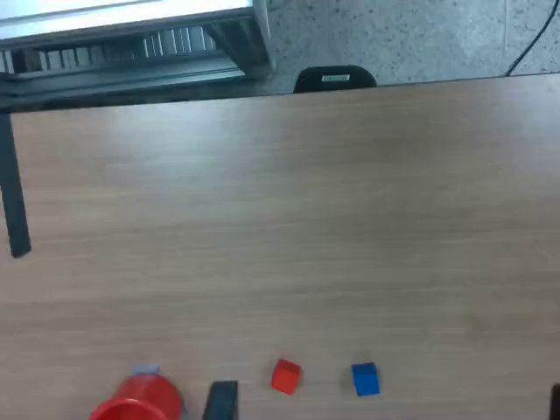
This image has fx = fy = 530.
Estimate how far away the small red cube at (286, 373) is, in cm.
58.3
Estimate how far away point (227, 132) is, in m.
0.57
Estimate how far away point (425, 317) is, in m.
0.60
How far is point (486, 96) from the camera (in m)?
0.56
